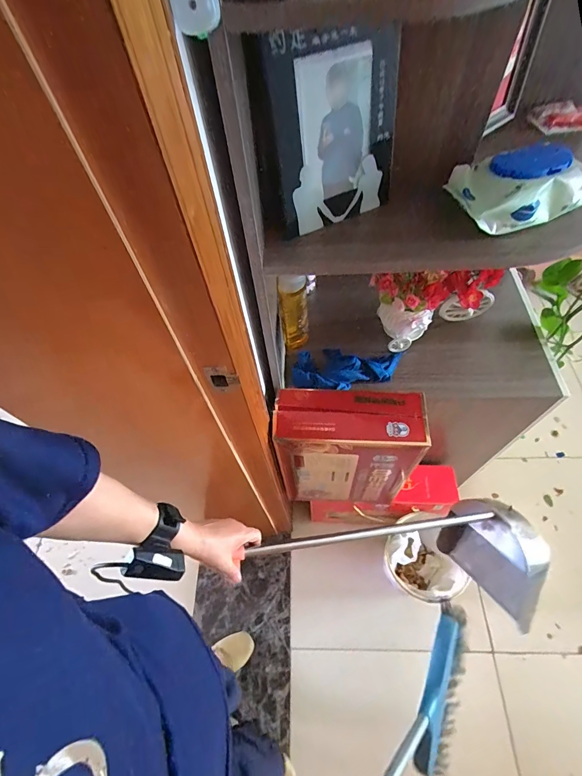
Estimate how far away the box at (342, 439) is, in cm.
84.7
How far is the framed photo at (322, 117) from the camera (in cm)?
45.1
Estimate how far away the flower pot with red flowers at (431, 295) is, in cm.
76.4
